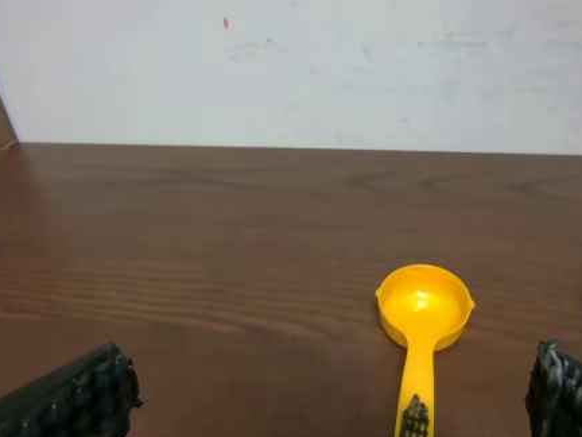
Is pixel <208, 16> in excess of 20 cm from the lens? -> yes
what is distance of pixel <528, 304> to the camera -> The camera is 32.8 cm from pixel <528, 304>.
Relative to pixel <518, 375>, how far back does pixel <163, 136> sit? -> Looks like 38.0 cm.
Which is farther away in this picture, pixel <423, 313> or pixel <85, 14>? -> Pixel <85, 14>, by depth.
